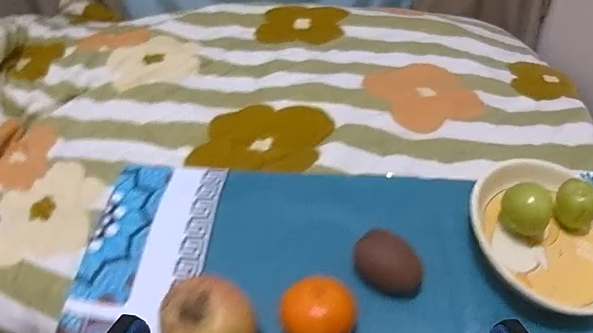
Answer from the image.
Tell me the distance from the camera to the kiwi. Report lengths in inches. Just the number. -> 12.7
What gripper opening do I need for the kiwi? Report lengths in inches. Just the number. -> 2.6
